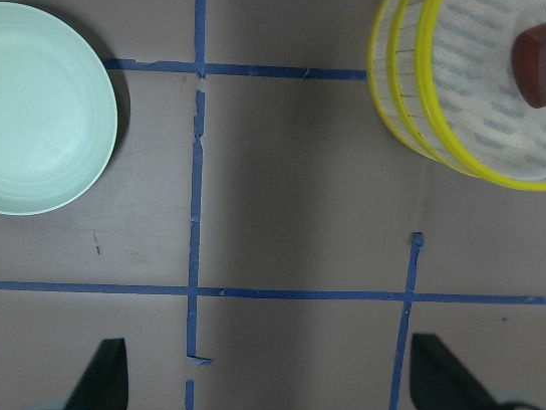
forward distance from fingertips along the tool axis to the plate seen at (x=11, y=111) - 31.1 centimeters
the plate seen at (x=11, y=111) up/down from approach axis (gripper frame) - Up 9.4 centimeters
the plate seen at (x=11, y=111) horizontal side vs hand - Left
